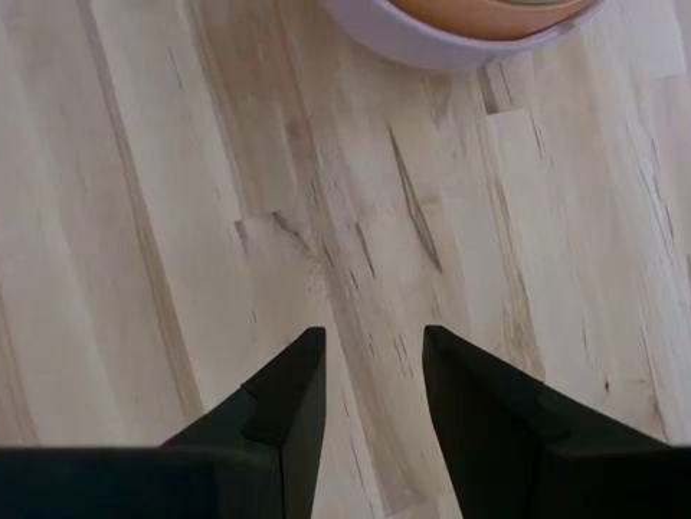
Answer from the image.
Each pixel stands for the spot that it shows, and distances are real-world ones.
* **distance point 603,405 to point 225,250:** 11.4 inches
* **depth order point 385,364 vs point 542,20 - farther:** point 385,364
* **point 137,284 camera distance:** 10.1 inches
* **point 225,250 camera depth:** 10.6 inches
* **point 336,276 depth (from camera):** 11.3 inches
